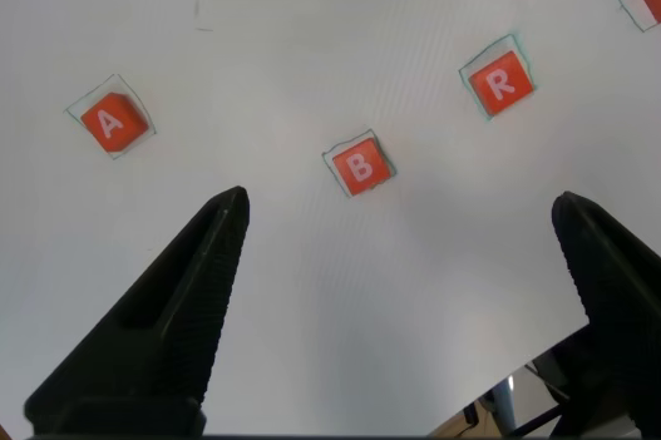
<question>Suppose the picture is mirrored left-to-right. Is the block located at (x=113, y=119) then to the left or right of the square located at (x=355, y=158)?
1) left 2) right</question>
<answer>2</answer>
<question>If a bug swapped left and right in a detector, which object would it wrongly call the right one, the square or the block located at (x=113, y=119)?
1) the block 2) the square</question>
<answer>1</answer>
